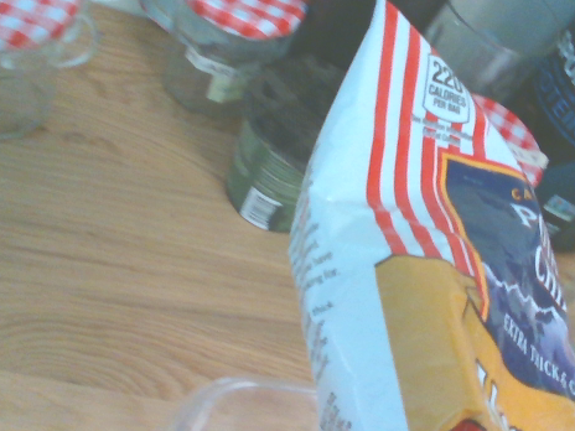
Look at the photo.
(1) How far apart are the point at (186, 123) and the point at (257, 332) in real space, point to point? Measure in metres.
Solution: 0.164 m
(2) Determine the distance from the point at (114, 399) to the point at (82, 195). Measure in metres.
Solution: 0.132 m
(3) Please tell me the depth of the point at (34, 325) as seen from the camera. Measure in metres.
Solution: 0.417 m
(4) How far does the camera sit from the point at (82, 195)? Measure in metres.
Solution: 0.471 m
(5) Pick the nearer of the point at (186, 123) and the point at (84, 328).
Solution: the point at (84, 328)
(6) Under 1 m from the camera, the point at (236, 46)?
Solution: yes
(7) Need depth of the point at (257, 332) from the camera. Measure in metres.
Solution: 0.460 m
